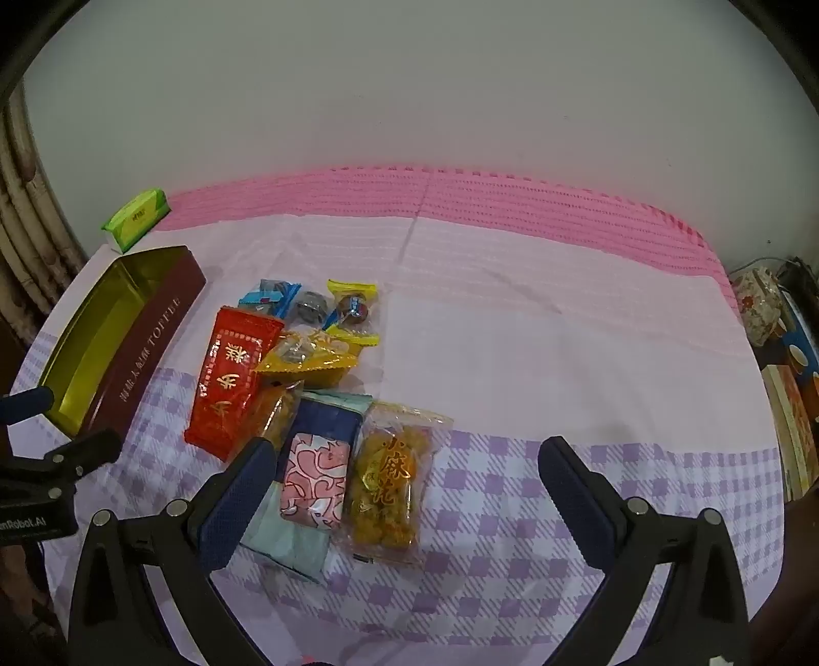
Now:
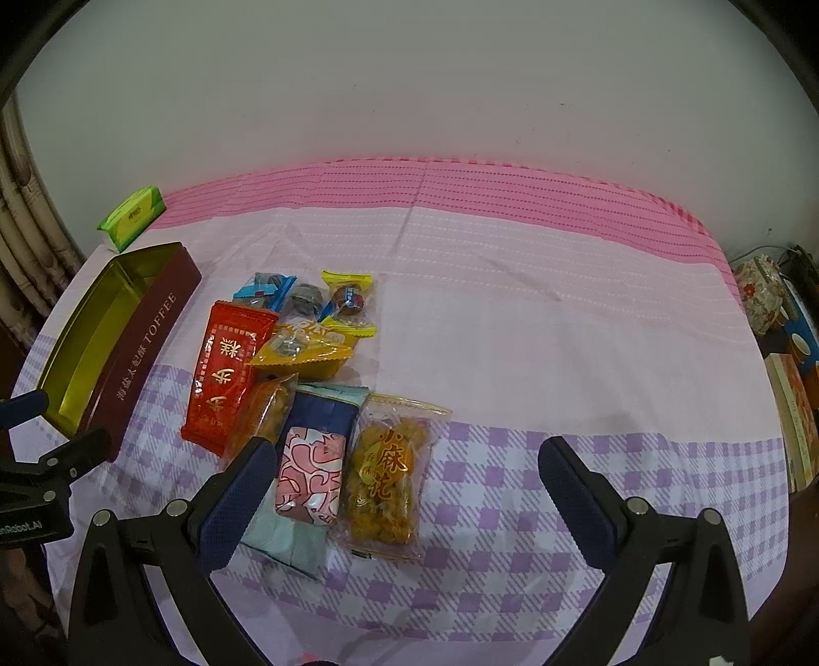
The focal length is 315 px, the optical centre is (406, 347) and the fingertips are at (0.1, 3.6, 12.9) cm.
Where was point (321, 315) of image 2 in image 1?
[325, 323]
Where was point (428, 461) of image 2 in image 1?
[430, 468]
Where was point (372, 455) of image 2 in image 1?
[376, 462]
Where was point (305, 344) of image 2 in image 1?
[310, 351]
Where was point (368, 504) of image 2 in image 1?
[371, 510]
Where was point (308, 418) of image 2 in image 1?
[313, 424]
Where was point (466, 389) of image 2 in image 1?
[467, 398]
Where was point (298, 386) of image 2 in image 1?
[303, 392]
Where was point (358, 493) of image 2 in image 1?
[361, 499]
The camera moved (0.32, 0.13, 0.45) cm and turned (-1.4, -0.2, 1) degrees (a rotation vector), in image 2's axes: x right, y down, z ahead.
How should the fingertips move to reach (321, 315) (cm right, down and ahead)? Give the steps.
Same point in image 1: (325, 323)
Lens distortion: small
Corrected for the turn = (325, 323) rotated by (1.4, 0.2, -1) degrees = (326, 317)
Parallax in x = 326 − 321 = 5 px, too small to triangulate
Estimated depth ≈ 23.9 cm
Right of the camera ≈ -6.6 cm
Down from the camera ≈ -2.5 cm
Offset = (right, down, depth) − fingertips = (-6.6, -2.5, 23.9) − (0.1, 3.6, 12.9) = (-6.7, -6.1, 11.0) cm
Would closing now pinch that exact spot? no
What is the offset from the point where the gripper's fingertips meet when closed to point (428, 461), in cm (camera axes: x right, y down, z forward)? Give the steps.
Same point in image 1: (430, 468)
Lens distortion: small
Corrected for the turn = (430, 468) rotated by (1.4, 0.2, -1) degrees = (433, 459)
Parallax in x = 433 − 428 = 5 px, too small to triangulate
Estimated depth ≈ 17.7 cm
Right of the camera ≈ 1.3 cm
Down from the camera ≈ 6.7 cm
Offset = (right, down, depth) − fingertips = (1.3, 6.7, 17.7) − (0.1, 3.6, 12.9) = (1.2, 3.1, 4.8) cm
Would closing now pinch that exact spot? no
